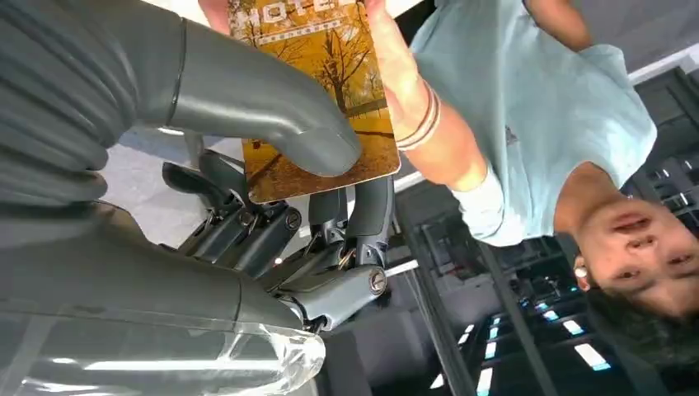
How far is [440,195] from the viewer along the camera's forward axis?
3727 millimetres

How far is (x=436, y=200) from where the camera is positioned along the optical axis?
373.2 cm

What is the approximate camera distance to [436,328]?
3.28 m

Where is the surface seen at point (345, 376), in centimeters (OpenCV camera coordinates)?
(-4.2, 180.5, 364.3)

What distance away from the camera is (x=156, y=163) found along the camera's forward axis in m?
2.03

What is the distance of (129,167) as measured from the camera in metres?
1.98

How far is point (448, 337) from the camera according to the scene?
127.97 inches

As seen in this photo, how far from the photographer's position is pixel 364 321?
3.72m

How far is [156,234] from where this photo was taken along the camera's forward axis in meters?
2.89

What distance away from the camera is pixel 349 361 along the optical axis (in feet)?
12.09
